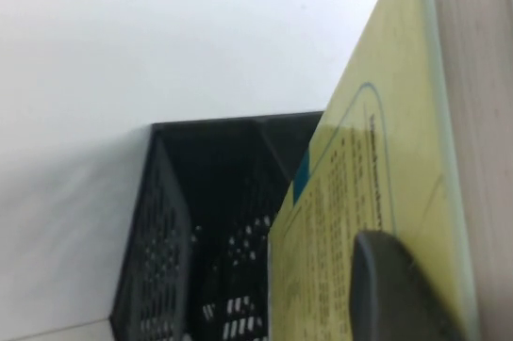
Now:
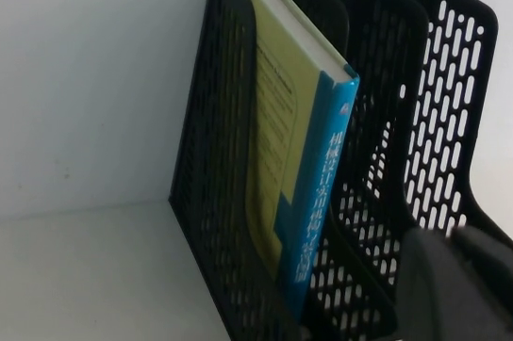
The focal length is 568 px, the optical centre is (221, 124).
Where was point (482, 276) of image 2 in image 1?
on the gripper
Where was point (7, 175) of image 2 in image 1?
out of view
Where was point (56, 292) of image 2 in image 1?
out of view
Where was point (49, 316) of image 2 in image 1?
out of view
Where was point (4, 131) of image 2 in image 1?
out of view
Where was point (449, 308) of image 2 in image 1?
on the gripper
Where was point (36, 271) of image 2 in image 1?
out of view
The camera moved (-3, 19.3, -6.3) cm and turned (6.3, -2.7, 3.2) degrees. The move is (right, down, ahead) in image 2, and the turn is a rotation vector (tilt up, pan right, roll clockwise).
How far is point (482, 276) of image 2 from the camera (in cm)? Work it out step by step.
In image 1: it moves with the camera, so can't triangulate
Estimated depth ≈ 9.1 cm
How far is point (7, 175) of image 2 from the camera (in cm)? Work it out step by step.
In image 1: out of view, so can't triangulate
Estimated depth ≈ 55.4 cm
